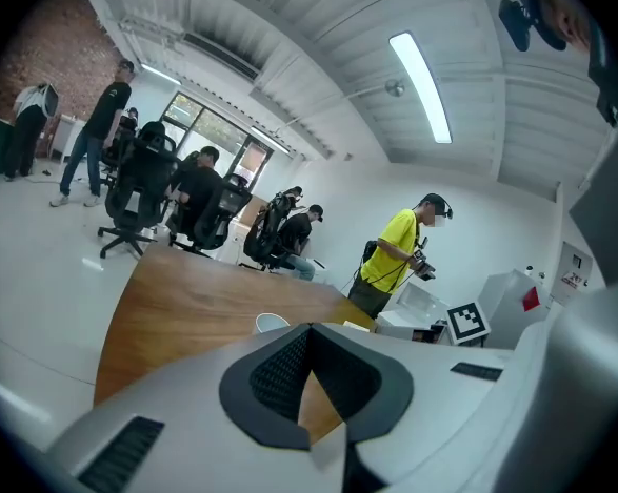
Operator: Pixel (434,282) or the upright cup at (274,322): which one is nearer the camera?
Robot: The upright cup at (274,322)
Operator: Pixel (391,178) or pixel (202,156): which one is nearer the camera?
Robot: Pixel (202,156)
Operator: Pixel (211,222) or pixel (277,171): which one is nearer the camera?
Robot: Pixel (211,222)
